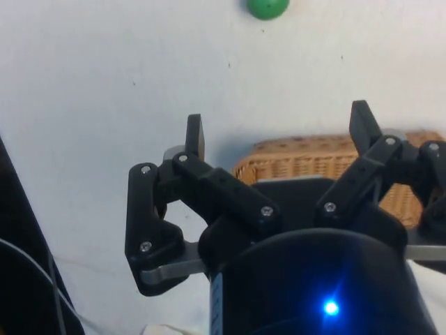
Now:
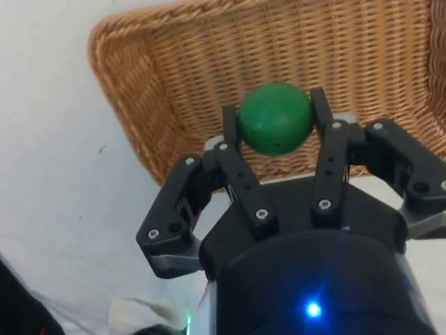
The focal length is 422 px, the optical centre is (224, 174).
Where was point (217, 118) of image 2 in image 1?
hidden
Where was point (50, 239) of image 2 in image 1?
[116, 275]
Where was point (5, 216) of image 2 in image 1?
[86, 255]
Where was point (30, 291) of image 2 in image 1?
[76, 314]
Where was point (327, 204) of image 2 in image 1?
moved
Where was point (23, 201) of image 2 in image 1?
[108, 245]
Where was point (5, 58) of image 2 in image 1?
[144, 151]
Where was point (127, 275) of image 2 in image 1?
[169, 306]
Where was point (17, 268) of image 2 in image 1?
[74, 295]
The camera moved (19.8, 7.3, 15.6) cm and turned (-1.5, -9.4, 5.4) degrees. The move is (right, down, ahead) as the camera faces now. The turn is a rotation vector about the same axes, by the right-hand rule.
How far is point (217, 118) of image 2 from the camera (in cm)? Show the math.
Same point in image 1: hidden, so can't triangulate
Depth by eye ≈ 42.4 cm
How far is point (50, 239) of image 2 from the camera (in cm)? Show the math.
Same point in image 1: (116, 275)
Lens distortion: small
With the camera's turn undone = (116, 275) rotated by (1.5, 9.4, -5.4) degrees = (197, 267)
Shift in x = 197 - 50 = 147 px
Pixels from centre = 197 - 224 = -27 px
Depth = (focal length · move right - pixels from centre · move ahead) / shift = (422 · 19.8 - (-27) · 15.6) / 147 = (8355.6 - (-421.2)) / 147 = 8776.8 / 147 = 59.7 cm
